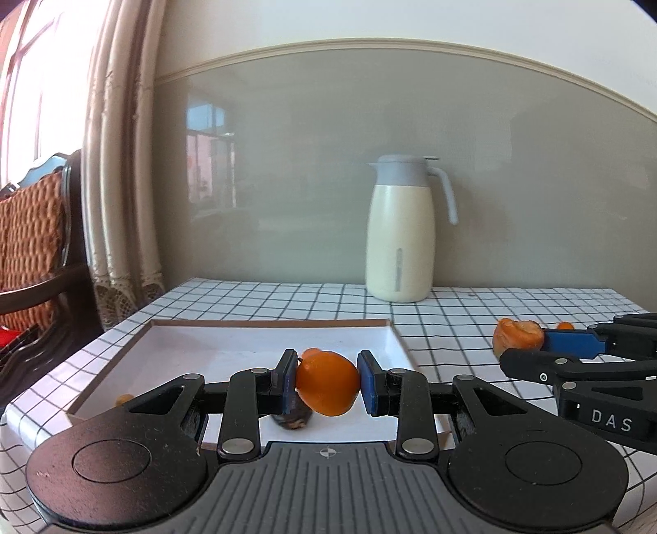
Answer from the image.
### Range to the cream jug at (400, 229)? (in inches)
Close to 20.8 in.

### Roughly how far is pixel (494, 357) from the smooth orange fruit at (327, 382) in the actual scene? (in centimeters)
33.8 cm or so.

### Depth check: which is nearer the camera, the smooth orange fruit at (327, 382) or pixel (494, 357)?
That's the smooth orange fruit at (327, 382).

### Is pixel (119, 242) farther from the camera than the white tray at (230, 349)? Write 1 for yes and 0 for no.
1

